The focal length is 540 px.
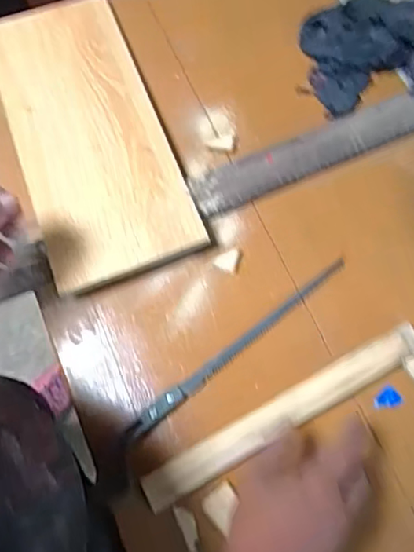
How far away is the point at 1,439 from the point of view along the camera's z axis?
0.313m

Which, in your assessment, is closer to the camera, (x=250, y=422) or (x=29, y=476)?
(x=29, y=476)

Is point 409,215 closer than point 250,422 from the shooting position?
No

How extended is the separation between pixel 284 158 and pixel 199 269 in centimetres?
16.0

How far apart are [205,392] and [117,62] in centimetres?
40.0

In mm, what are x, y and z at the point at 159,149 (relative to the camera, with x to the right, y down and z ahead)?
(-53, -143, 605)

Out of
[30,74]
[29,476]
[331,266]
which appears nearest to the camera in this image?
[29,476]

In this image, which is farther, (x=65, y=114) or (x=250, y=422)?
(x=65, y=114)

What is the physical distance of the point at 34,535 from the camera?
0.304 meters

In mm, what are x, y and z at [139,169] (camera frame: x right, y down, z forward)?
(-72, -115, 582)

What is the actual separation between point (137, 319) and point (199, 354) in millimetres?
75

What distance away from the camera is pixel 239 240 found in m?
0.587

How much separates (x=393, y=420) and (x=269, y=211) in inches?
9.81

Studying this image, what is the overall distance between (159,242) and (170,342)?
0.336ft

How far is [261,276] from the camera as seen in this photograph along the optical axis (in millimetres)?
575

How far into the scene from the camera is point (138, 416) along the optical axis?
532 mm

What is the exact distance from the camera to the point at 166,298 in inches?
22.44

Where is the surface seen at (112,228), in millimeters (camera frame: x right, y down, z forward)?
(-97, -50, 567)

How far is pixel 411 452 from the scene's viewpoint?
51.8 cm

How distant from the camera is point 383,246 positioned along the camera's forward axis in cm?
58.2

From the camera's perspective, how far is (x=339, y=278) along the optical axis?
1.901ft

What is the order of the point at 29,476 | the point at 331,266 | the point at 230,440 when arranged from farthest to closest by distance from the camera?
the point at 331,266 > the point at 230,440 > the point at 29,476

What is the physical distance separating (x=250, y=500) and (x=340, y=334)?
7.90 inches
